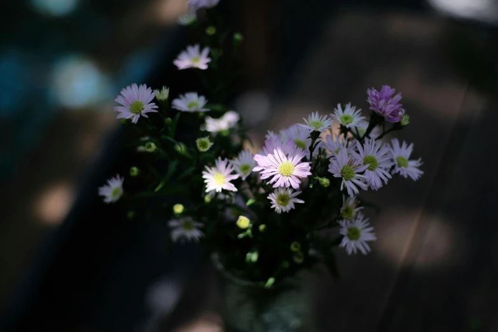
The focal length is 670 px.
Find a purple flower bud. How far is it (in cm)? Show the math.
Location: (385, 103)
Endpoints: (371, 88), (401, 118)
Apparent size = √((401 - 371)² + (118 - 88)²) = 42 px
Actual size ≈ 2.1 cm
Depth = focal length × actual size / apparent size = 670 × 2.1 / 42 = 33.5 cm
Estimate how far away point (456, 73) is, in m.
0.646
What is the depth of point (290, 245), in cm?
39.0
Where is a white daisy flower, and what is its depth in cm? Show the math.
Location: (283, 167)
Endpoints: (254, 167), (310, 169)
Apparent size = √((310 - 254)² + (169 - 167)²) = 56 px
Actual size ≈ 2.8 cm
Depth = focal length × actual size / apparent size = 670 × 2.8 / 56 = 33.5 cm
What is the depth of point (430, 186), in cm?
56.9
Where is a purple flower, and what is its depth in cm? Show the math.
Location: (135, 102)
Endpoints: (116, 111), (154, 93)
Apparent size = √((154 - 116)² + (111 - 93)²) = 42 px
Actual size ≈ 2.2 cm
Depth = focal length × actual size / apparent size = 670 × 2.2 / 42 = 35.1 cm
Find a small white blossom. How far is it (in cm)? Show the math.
Location: (374, 162)
Endpoints: (368, 138), (381, 186)
Apparent size = √((381 - 368)² + (186 - 138)²) = 50 px
Actual size ≈ 2.5 cm
Depth = focal length × actual size / apparent size = 670 × 2.5 / 50 = 33.5 cm
